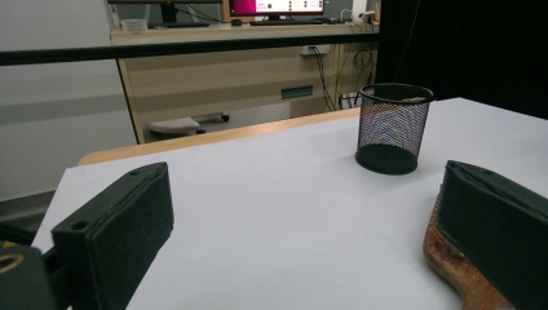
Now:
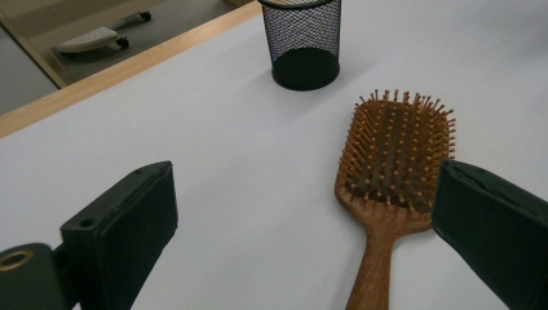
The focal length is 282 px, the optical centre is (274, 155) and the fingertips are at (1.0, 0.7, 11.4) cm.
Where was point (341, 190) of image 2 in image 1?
[432, 249]
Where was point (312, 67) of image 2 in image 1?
[394, 157]
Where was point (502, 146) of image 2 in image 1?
out of view
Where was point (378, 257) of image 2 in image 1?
out of view
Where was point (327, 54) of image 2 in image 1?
[409, 151]
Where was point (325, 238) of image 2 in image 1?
[413, 292]
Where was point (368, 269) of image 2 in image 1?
out of view
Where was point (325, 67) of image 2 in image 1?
[406, 160]
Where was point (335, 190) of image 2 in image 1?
[424, 249]
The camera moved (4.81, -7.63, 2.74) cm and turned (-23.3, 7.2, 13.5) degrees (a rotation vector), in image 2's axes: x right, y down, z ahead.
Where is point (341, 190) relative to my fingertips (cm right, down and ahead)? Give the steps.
Match in image 1: (432, 249)
Lens distortion: small
Without the rotation = (432, 249) rotated by (23.3, -7.2, -13.5) degrees = (388, 98)
Disparity in y = 98 − 190 = -92 px
Pixels from centre = 98 − 155 = -57 px
Depth = (focal length × move down − pixels from centre × move ahead) ÷ disparity = (282 × (-7.63) − (-57) × 2.74) ÷ (-92) = (-2151.66 − (-156.18)) ÷ (-92) = -1995.48 ÷ (-92) = 21.7 cm
Right of the camera = (x − centre x) × depth ÷ focal length = (341 − 274) × 21.7 ÷ 282 = 5.2 cm
Down from the camera = (y − centre y) × depth ÷ focal length = (190 − 155) × 21.7 ÷ 282 = 2.7 cm
From the fingertips = (right, down, depth) − fingertips = (5.2, 2.7, 21.7) − (1.0, 0.7, 11.4) = (4.2, 2.0, 10.3) cm
Between the fingers? no
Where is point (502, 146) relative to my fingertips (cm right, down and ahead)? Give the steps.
Match in image 1: out of view, so can't triangulate
Estimated depth ≈ 24.2 cm
Right of the camera ≈ 19.8 cm
Down from the camera ≈ -0.7 cm
From the fingertips = (right, down, depth) − fingertips = (19.8, -0.7, 24.2) − (1.0, 0.7, 11.4) = (18.8, -1.4, 12.8) cm
Between the fingers? no
